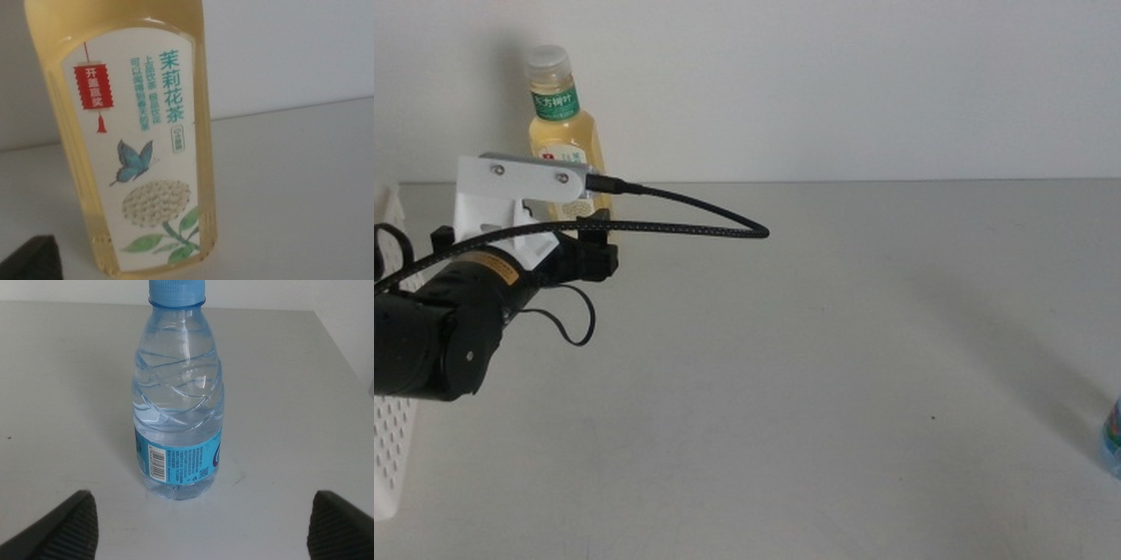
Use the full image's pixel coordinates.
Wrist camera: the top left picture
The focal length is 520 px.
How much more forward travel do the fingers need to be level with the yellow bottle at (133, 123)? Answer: 9.4 centimeters
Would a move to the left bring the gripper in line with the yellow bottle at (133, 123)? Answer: yes
